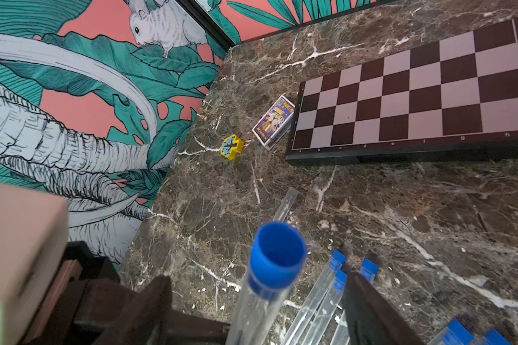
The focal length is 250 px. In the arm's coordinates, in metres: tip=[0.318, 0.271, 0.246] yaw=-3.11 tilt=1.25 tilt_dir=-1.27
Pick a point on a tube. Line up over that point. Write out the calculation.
Tube: at (300, 323)
Going straight down, the gripper lands at: (406, 334)
Error right in the image: about -0.112 m
Error up in the image: about 0.014 m
Image right, in the arm's axes = (cos(yaw), sin(yaw)) = (cos(-3.11), sin(-3.11)) = (-1.000, -0.032)
Image up, in the arm's axes = (-sin(yaw), cos(yaw)) = (0.032, -1.000)
Move = error right * image right + error up * image up = -0.112 * (-1.000, -0.032) + 0.014 * (0.032, -1.000) = (0.112, -0.010) m
New position = tip + move = (0.318, 0.271) + (0.112, -0.010) = (0.430, 0.261) m
Distance to move = sqrt(0.112^2 + (-0.010)^2) = 0.112 m
Lined up before moving (within 0.02 m)? 0.112 >= 0.02, so no
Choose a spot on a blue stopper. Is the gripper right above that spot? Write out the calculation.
Blue stopper: at (337, 261)
Going straight down, the gripper lands at: (406, 334)
Error right in the image: about -0.049 m
Error up in the image: about 0.067 m
Image right, in the arm's axes = (cos(yaw), sin(yaw)) = (cos(-3.11), sin(-3.11)) = (-1.000, -0.032)
Image up, in the arm's axes = (-sin(yaw), cos(yaw)) = (0.032, -1.000)
Move = error right * image right + error up * image up = -0.049 * (-1.000, -0.032) + 0.067 * (0.032, -1.000) = (0.051, -0.065) m
New position = tip + move = (0.318, 0.271) + (0.051, -0.065) = (0.369, 0.206) m
Distance to move = sqrt(0.051^2 + (-0.065)^2) = 0.083 m
Lined up (within 0.02 m)? 0.083 >= 0.02, so no
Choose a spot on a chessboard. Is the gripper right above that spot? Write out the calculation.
Chessboard: at (453, 99)
Going straight down, the gripper lands at: (406, 334)
Error right in the image: about 0.124 m
Error up in the image: about 0.187 m
Image right, in the arm's axes = (cos(yaw), sin(yaw)) = (cos(-3.11), sin(-3.11)) = (-1.000, -0.032)
Image up, in the arm's axes = (-sin(yaw), cos(yaw)) = (0.032, -1.000)
Move = error right * image right + error up * image up = 0.124 * (-1.000, -0.032) + 0.187 * (0.032, -1.000) = (-0.118, -0.191) m
New position = tip + move = (0.318, 0.271) + (-0.118, -0.191) = (0.200, 0.080) m
Distance to move = sqrt((-0.118)^2 + (-0.191)^2) = 0.225 m
Lined up (within 0.02 m)? 0.225 >= 0.02, so no
